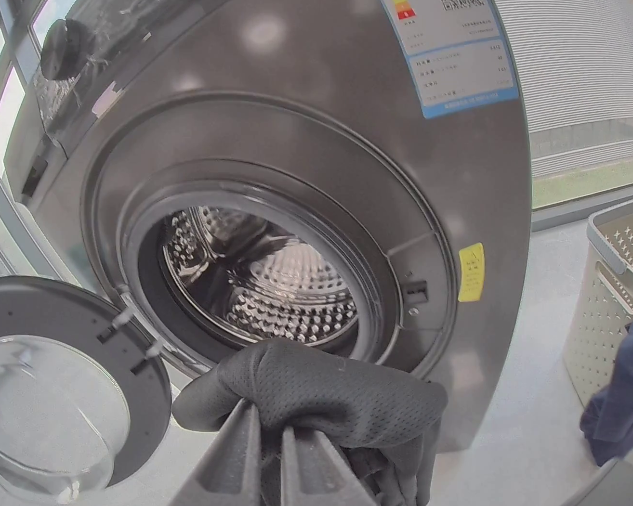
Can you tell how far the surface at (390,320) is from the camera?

About 24.2cm.

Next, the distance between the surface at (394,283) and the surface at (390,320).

About 4.6cm.

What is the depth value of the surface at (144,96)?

About 14.4cm.

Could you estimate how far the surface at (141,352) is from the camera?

About 30.8cm.

